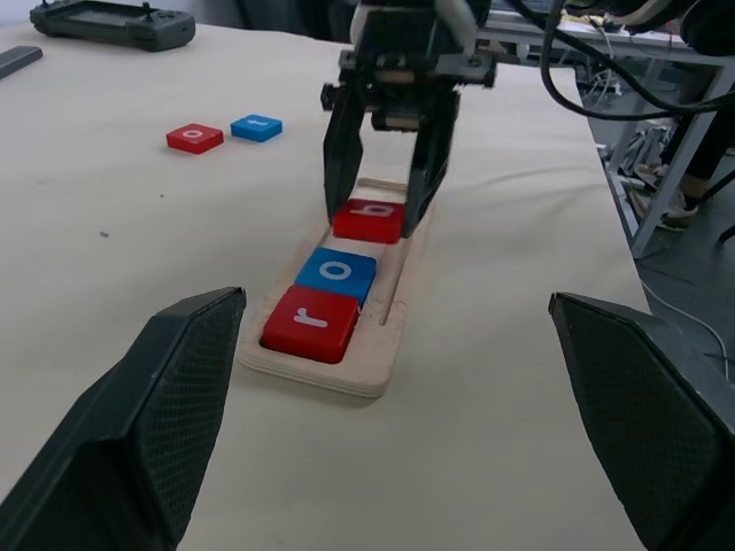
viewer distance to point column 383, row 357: 6 inches.
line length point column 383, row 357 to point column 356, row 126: 5 inches.
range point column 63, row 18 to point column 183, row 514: 28 inches.
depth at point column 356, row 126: 9 inches.
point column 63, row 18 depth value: 22 inches.
